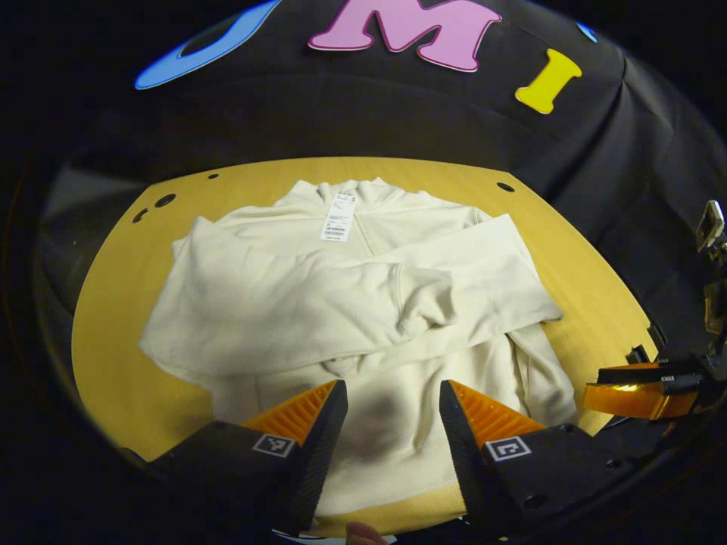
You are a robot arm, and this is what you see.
How long would a straight line from the cream sweatshirt near (x=338, y=303) to the wooden table near (x=581, y=257) be?
A: 855mm
B: 1456mm
C: 295mm
D: 502mm
-> D
Could you estimate how far the wooden table near (x=581, y=257) is from the camera?
A: 356mm
B: 177mm
-> A
Guess how far pixel (x=418, y=219) is from the lens.
A: 362mm
B: 178mm
-> A
how far between pixel (x=358, y=144) and pixel (x=418, y=219)
A: 1352mm
B: 648mm
C: 311mm
-> C
Is it the case that the cream sweatshirt near (x=338, y=303) is closer to the camera than pixel (x=272, y=175)?
A: Yes
B: No
-> A
Depth estimate for pixel (x=362, y=222), please.
A: 348mm
B: 680mm
-> A
How far is pixel (x=272, y=175) to pixel (x=556, y=136)?
A: 574mm
B: 820mm
C: 402mm
D: 282mm
-> B
